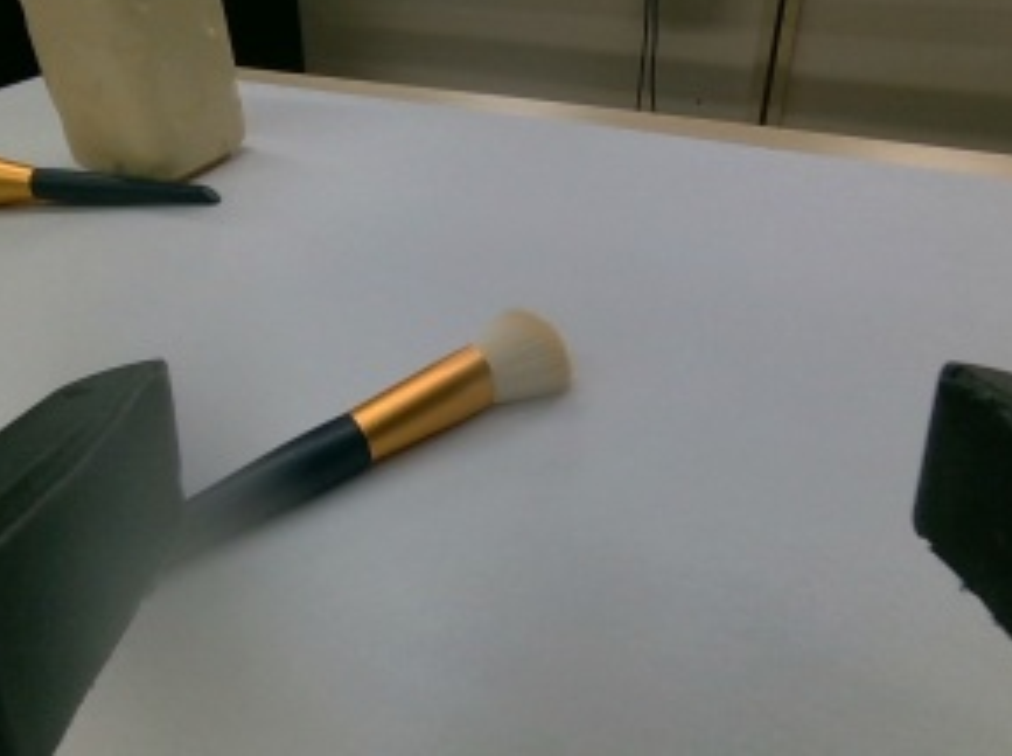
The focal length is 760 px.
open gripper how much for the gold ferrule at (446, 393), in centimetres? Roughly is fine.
It measures about 2 cm.

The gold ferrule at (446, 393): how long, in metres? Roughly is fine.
close to 0.04 m

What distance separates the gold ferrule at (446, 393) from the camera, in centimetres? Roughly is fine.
That's 24 cm.

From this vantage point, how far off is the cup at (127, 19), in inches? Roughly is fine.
It's about 15 in away.

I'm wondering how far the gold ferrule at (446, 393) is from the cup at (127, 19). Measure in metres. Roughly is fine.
About 0.27 m apart.

